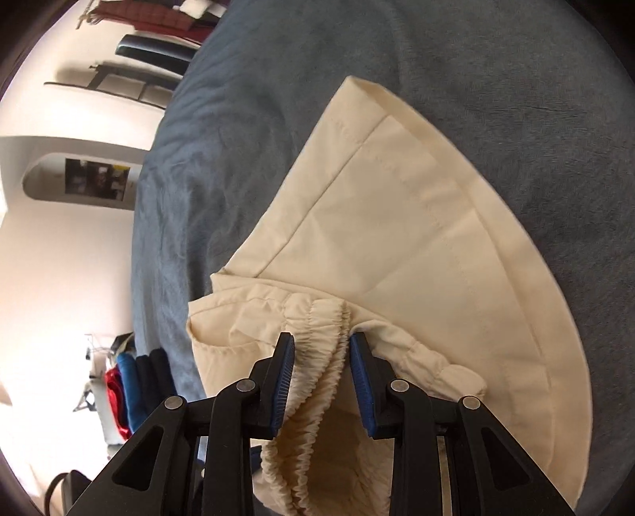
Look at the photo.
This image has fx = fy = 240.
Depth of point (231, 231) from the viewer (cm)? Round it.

21 cm

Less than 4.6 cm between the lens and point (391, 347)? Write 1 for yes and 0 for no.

0

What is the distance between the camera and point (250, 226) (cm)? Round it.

19 cm

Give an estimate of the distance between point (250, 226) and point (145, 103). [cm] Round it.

167 cm

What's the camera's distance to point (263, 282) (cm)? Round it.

15 cm

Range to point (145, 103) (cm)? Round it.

96 cm

